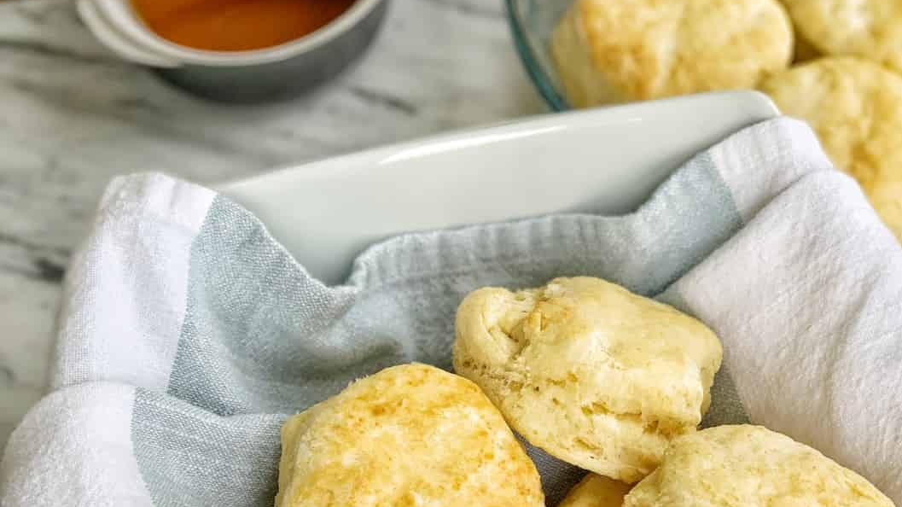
Q1. Tell me how far into the scene the biscuit in glass dish seen at (669, 29) sits, measured from the camera. (Unit: millimetres)
A1. 557 millimetres

